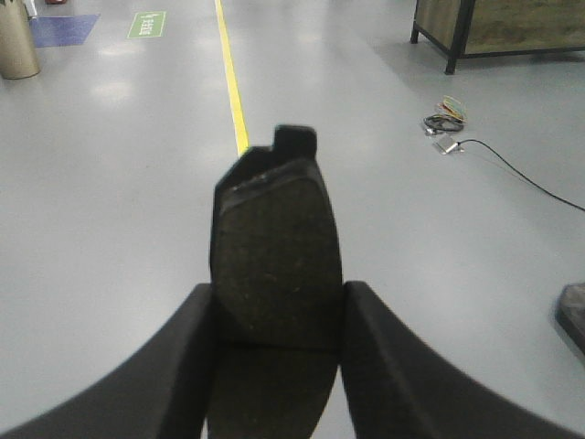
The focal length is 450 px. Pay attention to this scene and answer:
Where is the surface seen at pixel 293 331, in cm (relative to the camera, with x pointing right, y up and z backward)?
(0.3, -3.6, -12.4)

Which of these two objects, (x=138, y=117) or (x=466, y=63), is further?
(x=466, y=63)

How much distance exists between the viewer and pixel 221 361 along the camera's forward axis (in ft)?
0.41

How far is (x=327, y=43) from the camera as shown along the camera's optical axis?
3.34m

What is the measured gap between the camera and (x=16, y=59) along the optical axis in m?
2.86

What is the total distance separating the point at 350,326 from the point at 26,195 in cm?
205.2

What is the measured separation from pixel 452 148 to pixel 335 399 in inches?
54.25

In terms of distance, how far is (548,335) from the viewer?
128.3cm

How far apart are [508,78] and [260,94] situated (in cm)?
151.6

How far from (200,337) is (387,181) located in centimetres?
186.3

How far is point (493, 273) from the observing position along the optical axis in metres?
1.48

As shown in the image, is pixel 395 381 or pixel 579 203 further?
pixel 579 203

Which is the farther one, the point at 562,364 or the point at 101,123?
the point at 101,123

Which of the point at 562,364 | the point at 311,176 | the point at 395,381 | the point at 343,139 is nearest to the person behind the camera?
the point at 395,381

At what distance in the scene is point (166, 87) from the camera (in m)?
2.74

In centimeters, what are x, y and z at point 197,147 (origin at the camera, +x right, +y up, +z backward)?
(-40.0, 24.8, -214.2)

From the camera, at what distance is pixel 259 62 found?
3.04 metres

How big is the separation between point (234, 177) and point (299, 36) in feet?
11.81

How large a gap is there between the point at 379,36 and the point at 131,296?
2.85m

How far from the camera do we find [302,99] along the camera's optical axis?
256.8 cm

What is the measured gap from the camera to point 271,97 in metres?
2.60

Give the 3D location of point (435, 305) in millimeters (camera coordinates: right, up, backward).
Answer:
(465, -322, -1372)

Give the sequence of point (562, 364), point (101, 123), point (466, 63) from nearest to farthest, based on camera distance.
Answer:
1. point (562, 364)
2. point (101, 123)
3. point (466, 63)
